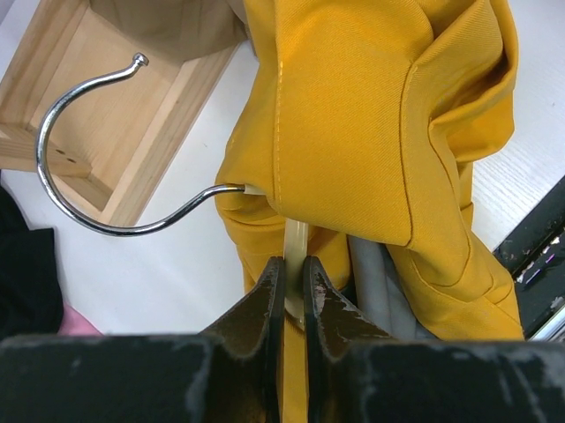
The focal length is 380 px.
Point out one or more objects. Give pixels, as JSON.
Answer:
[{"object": "hanger", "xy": [295, 236]}]

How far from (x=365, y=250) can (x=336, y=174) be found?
0.068m

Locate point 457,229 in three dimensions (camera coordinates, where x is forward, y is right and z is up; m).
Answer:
(0.135, 0.064, -0.007)

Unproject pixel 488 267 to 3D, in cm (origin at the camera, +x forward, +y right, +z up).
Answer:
(16.5, 9.2, -2.5)

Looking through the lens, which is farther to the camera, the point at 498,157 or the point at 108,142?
the point at 108,142

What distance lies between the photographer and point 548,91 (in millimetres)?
359

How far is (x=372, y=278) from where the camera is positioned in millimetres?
174

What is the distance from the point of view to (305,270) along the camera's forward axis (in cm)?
12.1

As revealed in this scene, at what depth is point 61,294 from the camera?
53.2 centimetres

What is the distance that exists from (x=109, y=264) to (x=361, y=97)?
1.586ft

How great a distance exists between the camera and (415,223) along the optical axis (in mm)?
117

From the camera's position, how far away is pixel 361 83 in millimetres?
118

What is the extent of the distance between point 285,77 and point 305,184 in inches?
1.35

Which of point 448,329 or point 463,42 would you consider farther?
point 448,329

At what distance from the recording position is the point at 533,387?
30mm

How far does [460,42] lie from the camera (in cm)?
12.2

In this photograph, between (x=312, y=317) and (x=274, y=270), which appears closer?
(x=312, y=317)

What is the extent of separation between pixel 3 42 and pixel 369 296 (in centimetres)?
65.5
